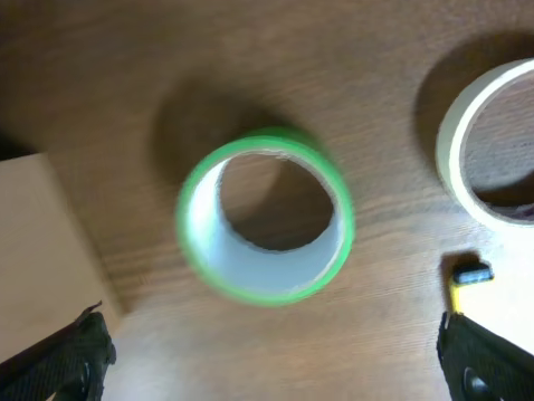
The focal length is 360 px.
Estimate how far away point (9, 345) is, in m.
0.193
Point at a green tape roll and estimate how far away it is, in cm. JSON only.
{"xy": [266, 277], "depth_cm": 21.4}
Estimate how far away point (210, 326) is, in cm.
26.8
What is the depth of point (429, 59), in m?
0.198
